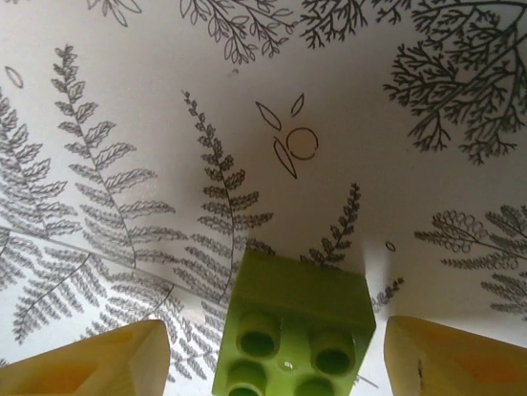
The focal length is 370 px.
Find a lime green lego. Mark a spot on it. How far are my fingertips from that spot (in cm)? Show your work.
Where the fingertips would meet: pixel (276, 335), depth ≈ 9.3 cm
Lime green lego: pixel (300, 326), depth ≈ 8.0 cm
Ahead = object depth − fingertip depth = 8.0 − 9.3 = -1.3 cm
Right of the fingertips ≈ 0.5 cm
Down from the fingertips ≈ -0.7 cm
Distance = √(ahead² + right² + down²) = √((-1.3)² + 0.5² + (-0.7)²) = 1.6 cm
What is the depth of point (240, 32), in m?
0.08
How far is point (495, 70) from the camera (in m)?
0.07
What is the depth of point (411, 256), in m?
0.09
